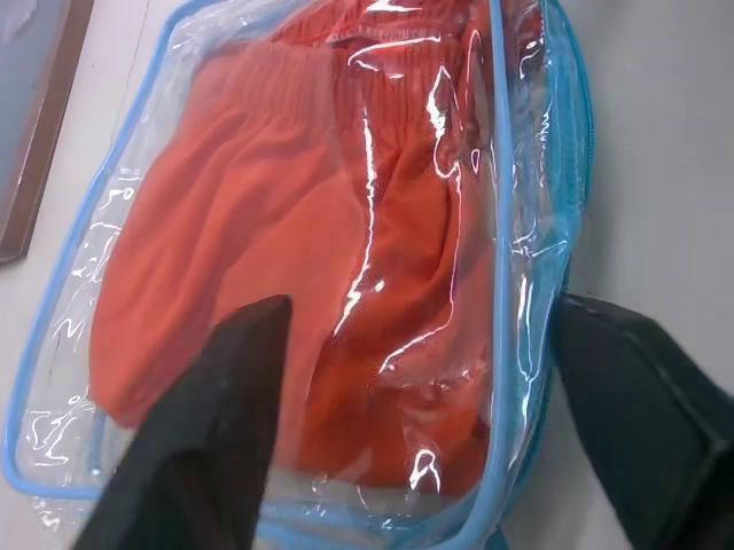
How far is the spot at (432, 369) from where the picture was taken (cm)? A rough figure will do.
That's 11 centimetres.

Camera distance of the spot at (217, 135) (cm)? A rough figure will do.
I'd estimate 18 centimetres.

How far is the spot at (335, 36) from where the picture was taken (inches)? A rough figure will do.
7 inches, roughly.

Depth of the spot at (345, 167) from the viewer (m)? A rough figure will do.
It's 0.15 metres away.

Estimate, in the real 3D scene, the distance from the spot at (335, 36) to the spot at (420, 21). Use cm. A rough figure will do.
Roughly 4 centimetres.

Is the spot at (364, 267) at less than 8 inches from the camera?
Yes.

